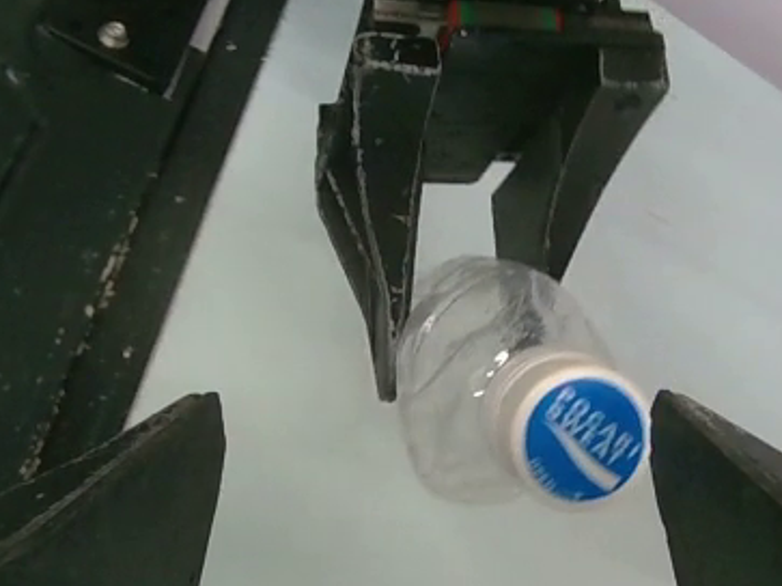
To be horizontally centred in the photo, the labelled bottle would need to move left.
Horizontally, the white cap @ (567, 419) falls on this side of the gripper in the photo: right
